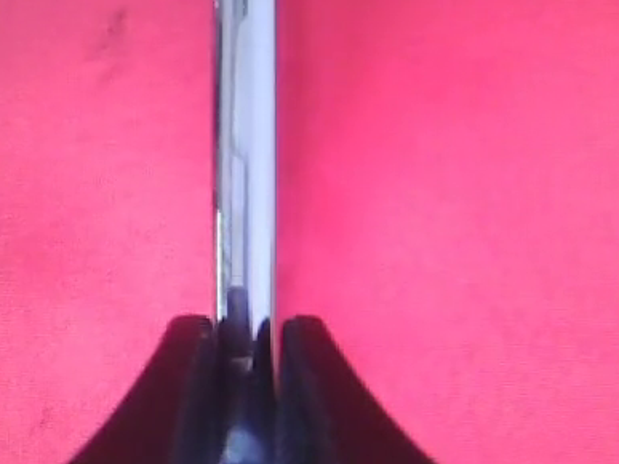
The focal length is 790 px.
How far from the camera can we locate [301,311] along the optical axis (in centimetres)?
15.7

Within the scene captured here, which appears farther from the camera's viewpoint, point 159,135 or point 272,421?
point 159,135

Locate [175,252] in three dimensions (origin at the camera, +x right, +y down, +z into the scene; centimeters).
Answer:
(-2.6, 0.4, 15.5)

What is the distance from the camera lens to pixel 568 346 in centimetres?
16.2

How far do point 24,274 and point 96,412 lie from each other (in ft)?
0.099

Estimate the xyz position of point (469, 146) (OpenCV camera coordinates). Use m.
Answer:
(0.031, -0.017, 0.156)

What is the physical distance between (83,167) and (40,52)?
0.080 feet

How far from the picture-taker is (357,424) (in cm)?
8.9

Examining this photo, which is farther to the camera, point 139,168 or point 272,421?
point 139,168

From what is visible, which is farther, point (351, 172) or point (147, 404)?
point (351, 172)

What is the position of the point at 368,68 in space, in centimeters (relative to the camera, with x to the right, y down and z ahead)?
(1.2, -3.2, 15.3)

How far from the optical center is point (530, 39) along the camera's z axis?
0.155 m

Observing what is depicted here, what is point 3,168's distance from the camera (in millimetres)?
151

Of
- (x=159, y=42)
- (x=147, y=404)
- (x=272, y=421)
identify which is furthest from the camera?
(x=159, y=42)

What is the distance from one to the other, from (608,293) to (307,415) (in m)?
0.091

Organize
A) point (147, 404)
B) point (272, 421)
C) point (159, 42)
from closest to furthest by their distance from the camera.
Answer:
1. point (147, 404)
2. point (272, 421)
3. point (159, 42)

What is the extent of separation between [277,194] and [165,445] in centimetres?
7.8

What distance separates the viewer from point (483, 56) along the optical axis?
0.155m

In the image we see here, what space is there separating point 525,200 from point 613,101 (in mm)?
26

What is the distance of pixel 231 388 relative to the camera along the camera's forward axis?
0.114m

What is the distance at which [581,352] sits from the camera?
0.532ft

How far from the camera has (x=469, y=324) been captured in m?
0.160
